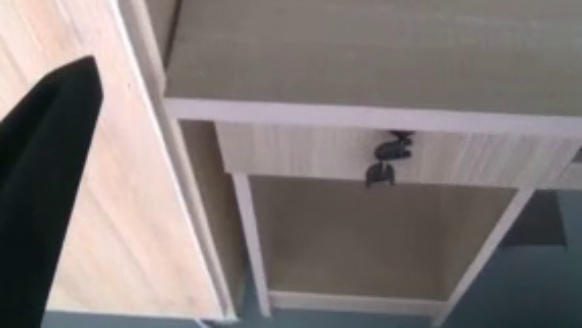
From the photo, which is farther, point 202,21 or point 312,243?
point 312,243

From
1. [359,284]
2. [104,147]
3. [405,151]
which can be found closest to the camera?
[405,151]

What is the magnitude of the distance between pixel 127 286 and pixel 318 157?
0.456 m

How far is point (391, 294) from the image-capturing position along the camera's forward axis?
101.7cm

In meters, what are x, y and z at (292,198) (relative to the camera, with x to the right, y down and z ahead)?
(-0.001, 0.054, 1.074)

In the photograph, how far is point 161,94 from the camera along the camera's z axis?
1.659ft

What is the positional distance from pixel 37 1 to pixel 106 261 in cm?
47.6

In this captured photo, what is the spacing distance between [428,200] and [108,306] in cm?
50.6

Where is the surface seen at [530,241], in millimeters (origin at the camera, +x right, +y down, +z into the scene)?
(402, 130, 1169)

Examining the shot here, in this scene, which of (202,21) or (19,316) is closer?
(19,316)

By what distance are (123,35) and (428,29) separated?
0.221 m

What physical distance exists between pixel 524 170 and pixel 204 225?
332 millimetres

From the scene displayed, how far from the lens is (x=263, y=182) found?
0.732 m

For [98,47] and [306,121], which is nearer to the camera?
[98,47]

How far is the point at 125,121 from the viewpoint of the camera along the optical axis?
1.722ft

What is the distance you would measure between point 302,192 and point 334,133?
1.856 feet

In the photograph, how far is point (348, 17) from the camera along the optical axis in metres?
0.505

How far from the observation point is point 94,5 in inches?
15.93

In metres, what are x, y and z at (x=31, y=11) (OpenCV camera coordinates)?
(-0.161, -0.094, 0.415)

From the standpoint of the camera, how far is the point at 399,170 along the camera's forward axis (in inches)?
22.66

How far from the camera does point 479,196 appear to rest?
31.90 inches

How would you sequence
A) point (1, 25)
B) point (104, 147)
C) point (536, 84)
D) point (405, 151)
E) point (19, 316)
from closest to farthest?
point (19, 316)
point (1, 25)
point (536, 84)
point (405, 151)
point (104, 147)

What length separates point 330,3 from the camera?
51.2cm
